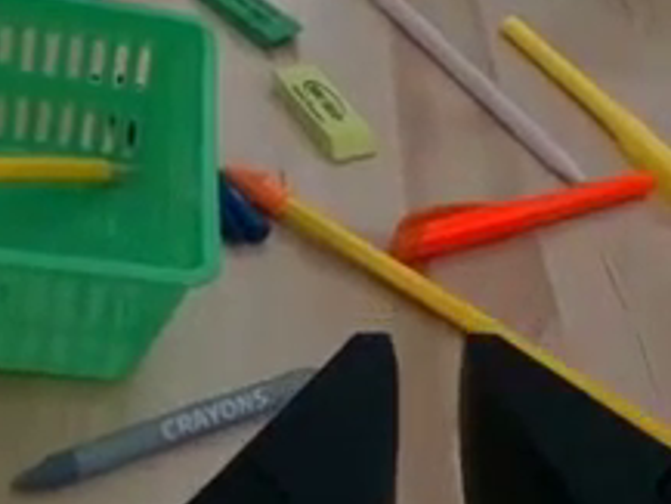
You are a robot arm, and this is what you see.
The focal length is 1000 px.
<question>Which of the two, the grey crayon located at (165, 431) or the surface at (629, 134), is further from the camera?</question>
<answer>the surface at (629, 134)</answer>
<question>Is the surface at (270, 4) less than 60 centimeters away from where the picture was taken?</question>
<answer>yep</answer>
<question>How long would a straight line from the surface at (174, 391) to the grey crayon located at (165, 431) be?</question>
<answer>1.5 centimeters</answer>
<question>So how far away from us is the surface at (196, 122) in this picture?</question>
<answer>27.7 centimeters</answer>
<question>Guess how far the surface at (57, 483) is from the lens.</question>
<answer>24.5 centimeters</answer>
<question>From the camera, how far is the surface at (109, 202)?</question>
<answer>31.7 centimeters</answer>
